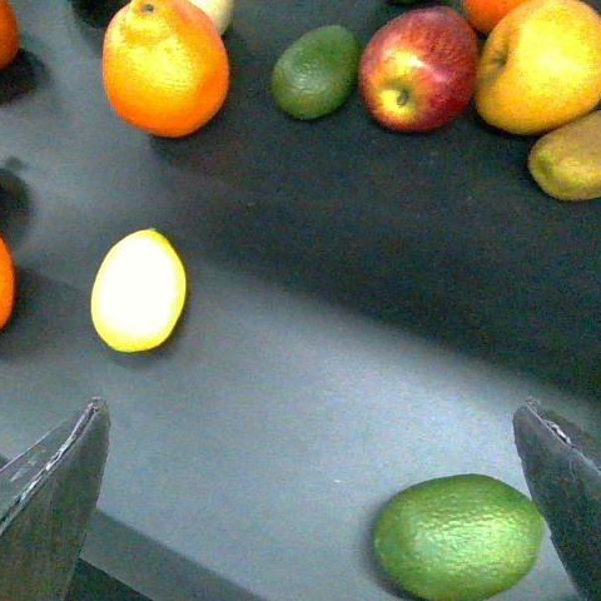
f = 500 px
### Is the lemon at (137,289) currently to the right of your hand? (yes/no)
no

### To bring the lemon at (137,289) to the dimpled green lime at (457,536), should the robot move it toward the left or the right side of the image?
right

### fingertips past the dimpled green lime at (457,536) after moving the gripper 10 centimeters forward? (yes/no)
yes

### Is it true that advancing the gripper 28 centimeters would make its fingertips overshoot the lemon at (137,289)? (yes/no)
yes

